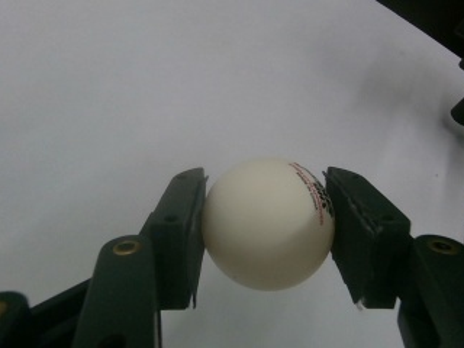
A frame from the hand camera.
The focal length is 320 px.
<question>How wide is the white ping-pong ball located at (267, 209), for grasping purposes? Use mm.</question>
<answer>34 mm</answer>
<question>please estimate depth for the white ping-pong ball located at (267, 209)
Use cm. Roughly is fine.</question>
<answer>7 cm</answer>
